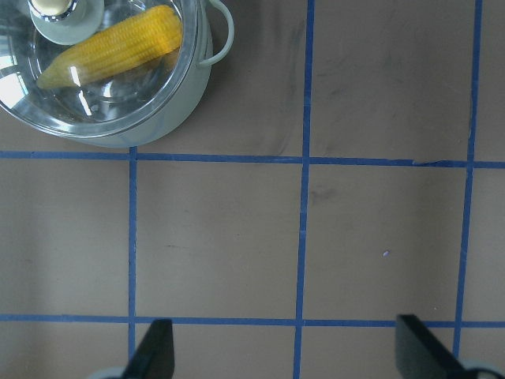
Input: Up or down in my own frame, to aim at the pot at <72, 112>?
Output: up
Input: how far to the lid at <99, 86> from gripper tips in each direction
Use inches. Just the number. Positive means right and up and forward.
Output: (-7.7, 6.1, 11.1)
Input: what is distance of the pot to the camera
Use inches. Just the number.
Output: 16.3
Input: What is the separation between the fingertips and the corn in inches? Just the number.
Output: 14.5
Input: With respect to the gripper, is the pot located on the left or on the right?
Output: left
